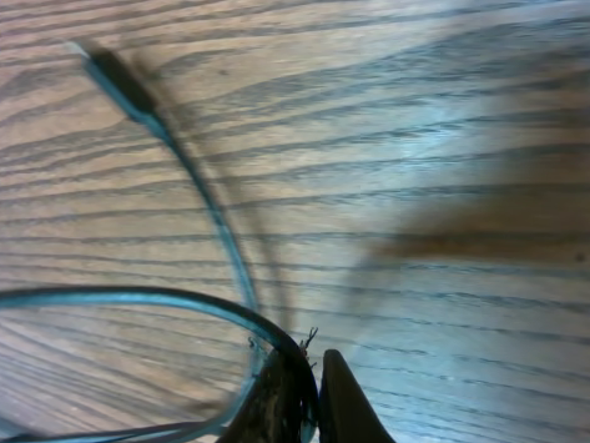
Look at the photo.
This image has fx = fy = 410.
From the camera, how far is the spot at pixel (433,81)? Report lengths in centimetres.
9.7 centimetres
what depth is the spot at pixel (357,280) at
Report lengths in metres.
0.122 metres
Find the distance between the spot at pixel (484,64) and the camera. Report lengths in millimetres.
91 millimetres
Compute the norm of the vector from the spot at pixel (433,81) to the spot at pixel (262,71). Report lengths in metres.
0.048 metres
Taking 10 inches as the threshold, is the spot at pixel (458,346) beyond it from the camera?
no
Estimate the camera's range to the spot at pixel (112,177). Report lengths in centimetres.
15.3 centimetres
